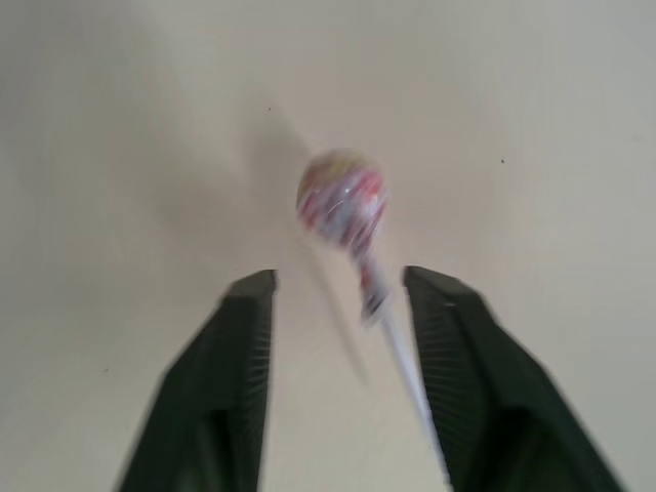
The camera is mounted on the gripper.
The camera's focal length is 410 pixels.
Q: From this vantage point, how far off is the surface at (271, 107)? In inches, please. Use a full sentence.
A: The surface at (271, 107) appears at a camera distance of 5.4 inches.
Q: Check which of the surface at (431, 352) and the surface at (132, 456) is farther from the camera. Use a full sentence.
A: Between the surface at (132, 456) and the surface at (431, 352), the one that lies farther from the camera is the surface at (431, 352).
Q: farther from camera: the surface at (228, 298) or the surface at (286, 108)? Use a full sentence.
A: Between the surface at (228, 298) and the surface at (286, 108), the more distant from the lens is the surface at (286, 108).
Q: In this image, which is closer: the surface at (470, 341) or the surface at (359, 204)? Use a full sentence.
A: Of the surface at (359, 204) and the surface at (470, 341), the one nearer the lens is the surface at (470, 341).
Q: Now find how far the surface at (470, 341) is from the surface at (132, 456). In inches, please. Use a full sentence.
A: The distance from the surface at (132, 456) to the surface at (470, 341) is 2.2 inches.
